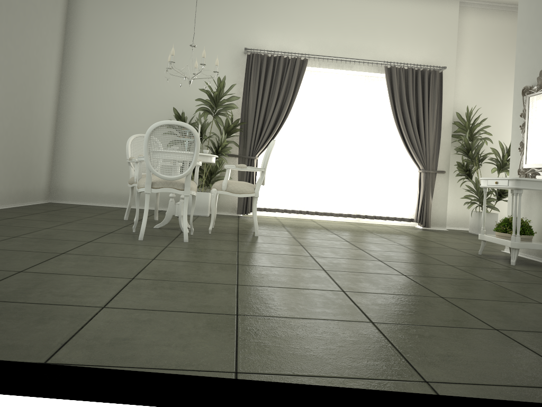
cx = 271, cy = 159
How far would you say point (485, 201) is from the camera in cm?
488

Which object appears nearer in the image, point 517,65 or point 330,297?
point 330,297

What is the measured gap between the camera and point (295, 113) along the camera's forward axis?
7.58 meters

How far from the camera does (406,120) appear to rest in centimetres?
749

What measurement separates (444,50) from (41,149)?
21.6 feet

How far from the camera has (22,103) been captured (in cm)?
619

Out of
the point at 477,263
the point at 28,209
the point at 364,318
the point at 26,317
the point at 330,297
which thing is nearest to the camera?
the point at 26,317

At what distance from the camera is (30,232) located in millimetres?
4049

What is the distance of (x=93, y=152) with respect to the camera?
7382 mm

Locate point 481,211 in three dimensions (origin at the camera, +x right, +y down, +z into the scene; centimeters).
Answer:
(365, 90, 808)

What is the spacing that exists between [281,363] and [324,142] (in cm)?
619

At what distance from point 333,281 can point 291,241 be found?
1821 mm

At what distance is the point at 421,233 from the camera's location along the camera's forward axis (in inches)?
268

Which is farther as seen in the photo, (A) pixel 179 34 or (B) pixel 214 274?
(A) pixel 179 34

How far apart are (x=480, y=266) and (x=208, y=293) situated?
8.81 ft

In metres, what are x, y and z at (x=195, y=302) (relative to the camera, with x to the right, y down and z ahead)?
(-0.36, 0.68, 2.23)

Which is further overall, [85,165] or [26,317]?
[85,165]

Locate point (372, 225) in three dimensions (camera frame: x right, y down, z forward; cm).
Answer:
(165, 107, 756)

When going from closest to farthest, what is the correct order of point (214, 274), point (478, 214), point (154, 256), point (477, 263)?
point (214, 274) < point (154, 256) < point (477, 263) < point (478, 214)

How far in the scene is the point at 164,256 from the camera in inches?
134

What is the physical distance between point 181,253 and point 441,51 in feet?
20.0

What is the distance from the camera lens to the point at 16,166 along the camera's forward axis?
6152 millimetres

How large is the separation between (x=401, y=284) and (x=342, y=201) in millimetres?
4601
